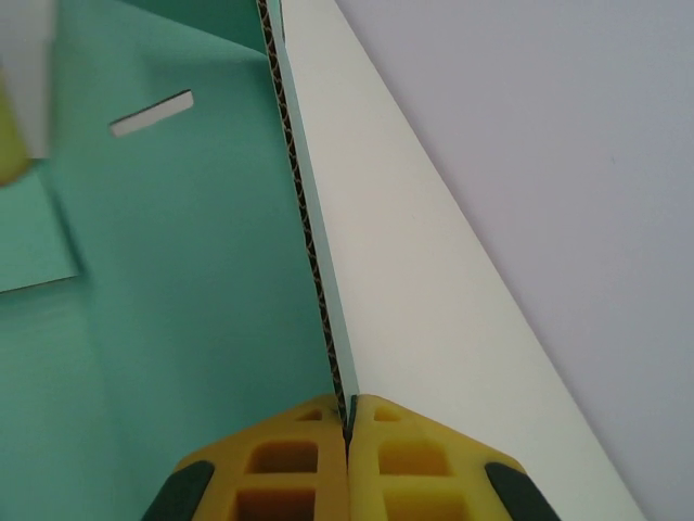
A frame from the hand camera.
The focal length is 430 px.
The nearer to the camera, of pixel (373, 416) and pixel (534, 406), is pixel (373, 416).
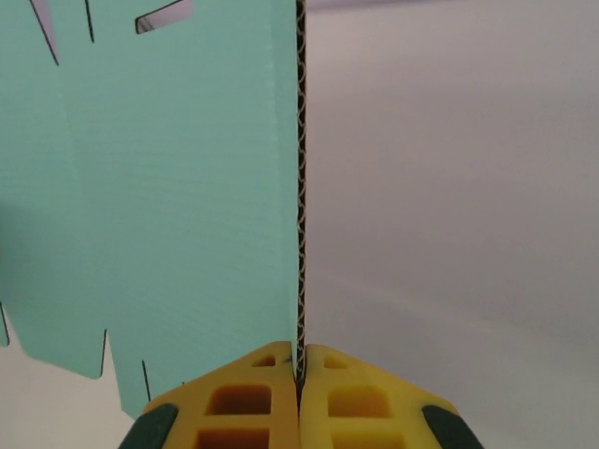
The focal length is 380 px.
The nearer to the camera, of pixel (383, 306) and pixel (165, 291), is pixel (165, 291).
